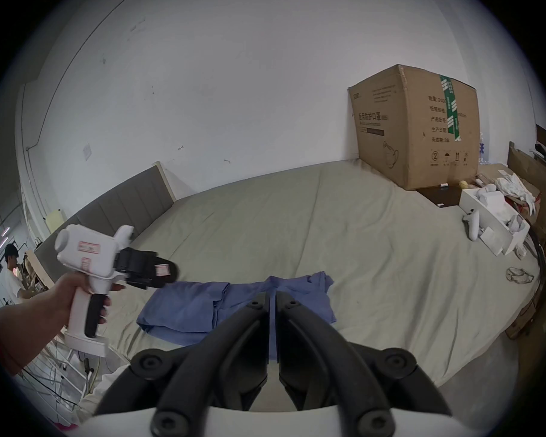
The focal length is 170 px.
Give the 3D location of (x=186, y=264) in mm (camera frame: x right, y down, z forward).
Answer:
(-275, 144, 486)

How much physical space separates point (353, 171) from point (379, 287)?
718 millimetres

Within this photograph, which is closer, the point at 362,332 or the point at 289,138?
the point at 362,332

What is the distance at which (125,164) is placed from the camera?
1.173 metres

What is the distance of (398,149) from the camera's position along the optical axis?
541 mm

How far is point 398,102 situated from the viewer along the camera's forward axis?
41.8 cm

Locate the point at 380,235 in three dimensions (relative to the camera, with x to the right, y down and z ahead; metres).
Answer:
(0.283, 0.042, 0.388)

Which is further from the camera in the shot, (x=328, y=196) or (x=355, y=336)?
(x=328, y=196)

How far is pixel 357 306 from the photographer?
10.04 inches

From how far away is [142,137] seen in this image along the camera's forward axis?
105.5cm

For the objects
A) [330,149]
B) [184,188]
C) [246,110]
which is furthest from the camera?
[184,188]

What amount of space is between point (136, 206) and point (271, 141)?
1.006 m

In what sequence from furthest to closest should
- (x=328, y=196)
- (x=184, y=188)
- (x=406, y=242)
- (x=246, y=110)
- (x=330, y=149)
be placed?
(x=184, y=188), (x=330, y=149), (x=246, y=110), (x=328, y=196), (x=406, y=242)

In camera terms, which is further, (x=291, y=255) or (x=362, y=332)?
(x=291, y=255)

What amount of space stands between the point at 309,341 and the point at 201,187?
1.374 m

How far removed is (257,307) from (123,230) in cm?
28.7

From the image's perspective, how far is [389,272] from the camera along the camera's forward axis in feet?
0.953

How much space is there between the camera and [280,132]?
3.371 feet

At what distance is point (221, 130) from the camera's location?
3.412ft

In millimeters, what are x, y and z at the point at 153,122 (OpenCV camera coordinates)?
(-936, -770, 994)

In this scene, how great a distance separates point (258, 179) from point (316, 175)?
39.2cm

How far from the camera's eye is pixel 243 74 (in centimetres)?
83.1

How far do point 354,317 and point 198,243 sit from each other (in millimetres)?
537
